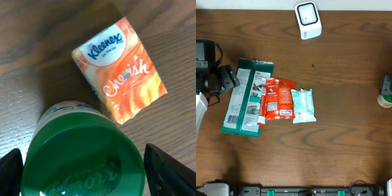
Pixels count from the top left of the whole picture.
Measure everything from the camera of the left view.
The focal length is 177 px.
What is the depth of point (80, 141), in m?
0.086
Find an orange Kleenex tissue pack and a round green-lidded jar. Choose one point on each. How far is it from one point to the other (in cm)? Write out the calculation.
Orange Kleenex tissue pack: at (120, 70), depth ≈ 14.3 cm
Round green-lidded jar: at (70, 136), depth ≈ 8.6 cm
Offset across the image ≈ 5.6 cm
Depth offset = 14.3 − 8.6 = 5.7 cm
Total distance = √(offset across the image² + depth offset²) = √(5.6² + 5.7²) = 8.0 cm
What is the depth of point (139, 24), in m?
0.170
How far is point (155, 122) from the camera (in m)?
0.183
